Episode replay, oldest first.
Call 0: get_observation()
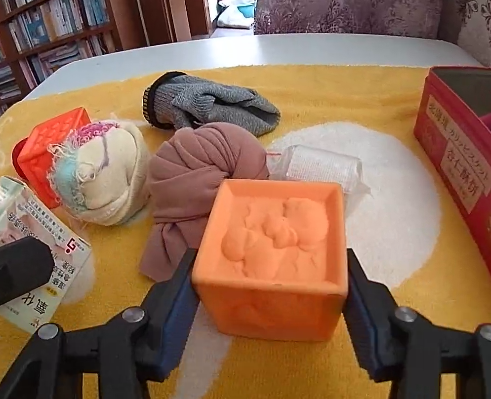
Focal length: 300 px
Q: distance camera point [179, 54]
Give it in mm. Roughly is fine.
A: 420 mm
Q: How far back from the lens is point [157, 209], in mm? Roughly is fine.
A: 161 mm
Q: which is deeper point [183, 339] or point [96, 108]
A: point [96, 108]
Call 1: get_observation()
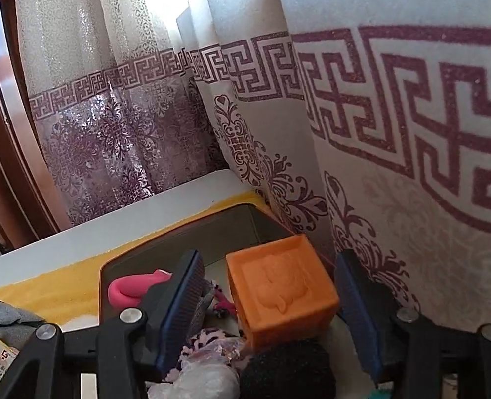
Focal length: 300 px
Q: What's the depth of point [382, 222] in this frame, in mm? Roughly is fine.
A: 119 mm
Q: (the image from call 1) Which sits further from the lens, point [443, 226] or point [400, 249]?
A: point [400, 249]
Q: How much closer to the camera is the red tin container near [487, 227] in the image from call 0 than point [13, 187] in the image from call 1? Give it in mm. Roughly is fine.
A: 1099 mm
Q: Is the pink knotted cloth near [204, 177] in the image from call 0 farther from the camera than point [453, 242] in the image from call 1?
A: yes
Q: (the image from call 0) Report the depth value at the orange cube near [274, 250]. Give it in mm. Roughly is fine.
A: 108 mm
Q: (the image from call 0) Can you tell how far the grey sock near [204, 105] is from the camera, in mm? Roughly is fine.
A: 195 mm
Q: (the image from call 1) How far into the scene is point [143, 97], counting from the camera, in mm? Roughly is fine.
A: 488 mm
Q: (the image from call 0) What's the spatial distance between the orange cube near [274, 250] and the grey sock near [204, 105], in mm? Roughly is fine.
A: 125 mm
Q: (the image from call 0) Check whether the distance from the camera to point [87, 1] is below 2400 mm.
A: yes
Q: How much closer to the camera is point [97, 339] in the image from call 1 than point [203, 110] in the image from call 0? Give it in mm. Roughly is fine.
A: 129 mm
